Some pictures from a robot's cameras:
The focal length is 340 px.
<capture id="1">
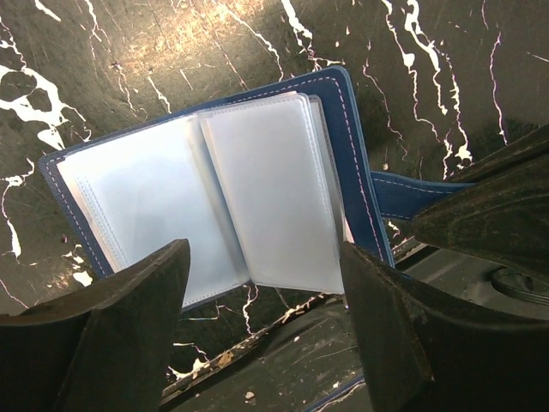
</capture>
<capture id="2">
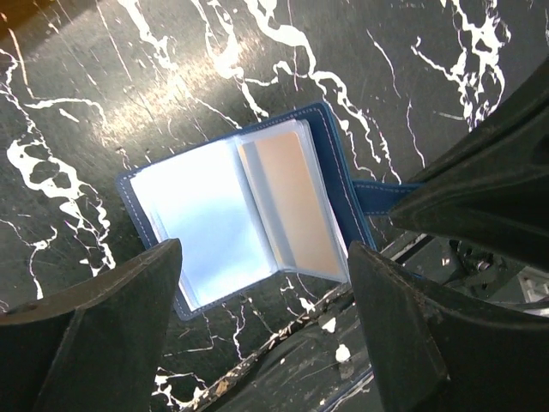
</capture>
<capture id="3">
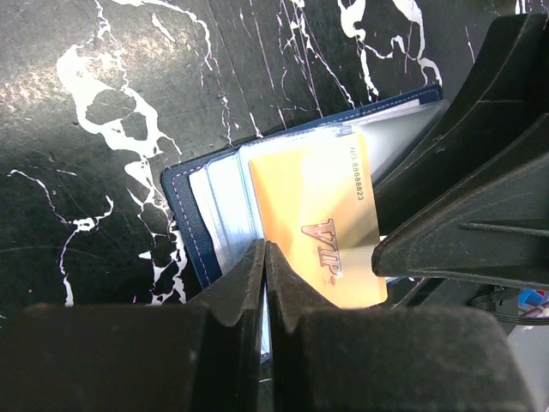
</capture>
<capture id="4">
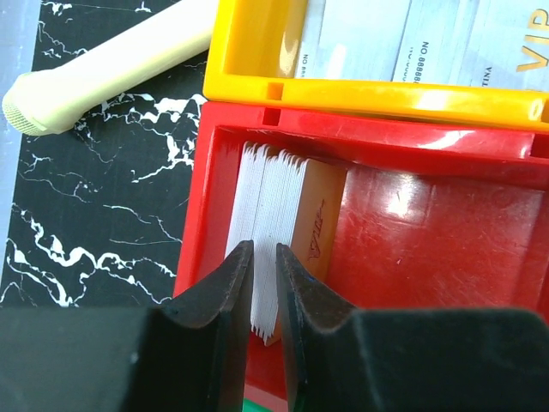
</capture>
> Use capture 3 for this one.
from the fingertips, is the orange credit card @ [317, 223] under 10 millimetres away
nope
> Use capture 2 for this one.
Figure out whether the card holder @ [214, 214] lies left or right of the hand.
left
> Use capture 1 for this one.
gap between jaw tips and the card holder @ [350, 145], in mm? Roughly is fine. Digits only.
59
